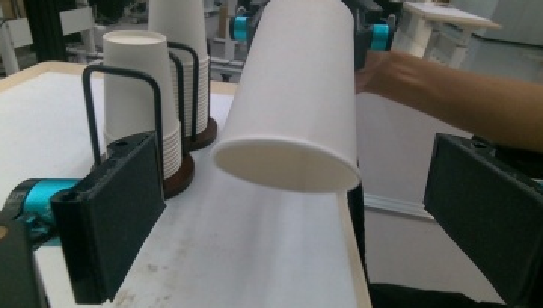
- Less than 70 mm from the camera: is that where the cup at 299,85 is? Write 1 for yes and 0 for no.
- 0
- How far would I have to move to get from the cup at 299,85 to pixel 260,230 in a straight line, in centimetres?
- 20.3 cm
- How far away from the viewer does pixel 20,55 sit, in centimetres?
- 200.4 cm
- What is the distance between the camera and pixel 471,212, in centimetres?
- 7.8 cm
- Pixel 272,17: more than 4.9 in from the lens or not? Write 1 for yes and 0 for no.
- 1
